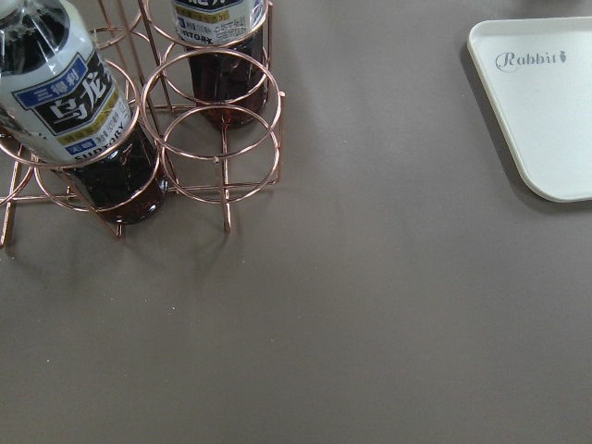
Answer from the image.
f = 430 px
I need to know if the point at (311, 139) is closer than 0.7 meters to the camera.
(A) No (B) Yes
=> (B) Yes
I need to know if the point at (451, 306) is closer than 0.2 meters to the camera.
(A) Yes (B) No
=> (B) No
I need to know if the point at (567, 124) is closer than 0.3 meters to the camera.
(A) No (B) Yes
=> (A) No
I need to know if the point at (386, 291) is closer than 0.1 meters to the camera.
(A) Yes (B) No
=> (B) No
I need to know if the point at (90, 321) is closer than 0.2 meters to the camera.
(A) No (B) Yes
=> (A) No
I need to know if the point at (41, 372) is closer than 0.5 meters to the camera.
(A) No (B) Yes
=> (B) Yes
